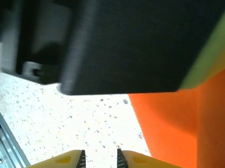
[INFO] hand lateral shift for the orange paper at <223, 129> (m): right: 0.06
